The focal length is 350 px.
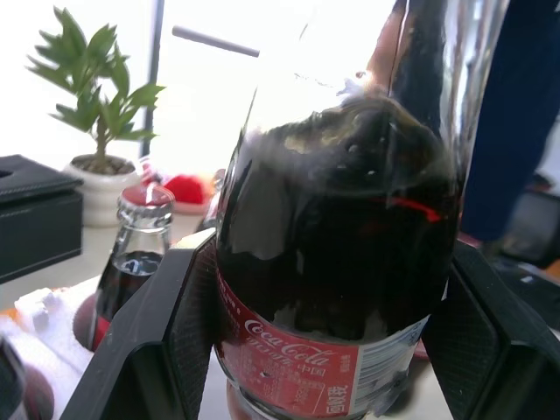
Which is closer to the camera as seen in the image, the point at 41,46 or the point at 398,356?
the point at 398,356

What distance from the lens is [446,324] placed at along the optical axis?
0.237 ft

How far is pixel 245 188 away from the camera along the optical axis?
0.064 meters

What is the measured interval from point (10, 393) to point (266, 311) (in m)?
0.154

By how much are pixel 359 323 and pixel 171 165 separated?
65.2cm

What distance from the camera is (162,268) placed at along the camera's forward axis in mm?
73

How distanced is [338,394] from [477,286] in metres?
0.035

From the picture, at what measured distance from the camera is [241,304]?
66mm

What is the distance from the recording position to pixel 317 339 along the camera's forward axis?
6.1cm

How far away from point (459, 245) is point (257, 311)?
0.160 ft

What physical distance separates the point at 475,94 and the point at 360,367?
0.055 metres

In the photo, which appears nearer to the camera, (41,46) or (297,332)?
(297,332)

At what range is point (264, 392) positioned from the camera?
7.2 cm

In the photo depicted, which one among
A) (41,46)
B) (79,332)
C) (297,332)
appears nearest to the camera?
(297,332)

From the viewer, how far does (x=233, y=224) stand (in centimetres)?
6.6

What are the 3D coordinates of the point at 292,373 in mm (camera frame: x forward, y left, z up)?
(66, -2, -31)

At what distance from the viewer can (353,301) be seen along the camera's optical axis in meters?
0.059

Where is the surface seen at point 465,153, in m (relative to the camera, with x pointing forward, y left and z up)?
(0.063, -0.034, 0.011)

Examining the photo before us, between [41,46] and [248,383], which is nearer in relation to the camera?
[248,383]

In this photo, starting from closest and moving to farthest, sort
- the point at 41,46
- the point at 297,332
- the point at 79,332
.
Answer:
1. the point at 297,332
2. the point at 79,332
3. the point at 41,46

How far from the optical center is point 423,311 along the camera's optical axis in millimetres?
66

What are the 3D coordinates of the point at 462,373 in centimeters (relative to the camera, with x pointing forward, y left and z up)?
(6.7, -3.6, -3.2)

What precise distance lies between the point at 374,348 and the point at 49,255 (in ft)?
1.491
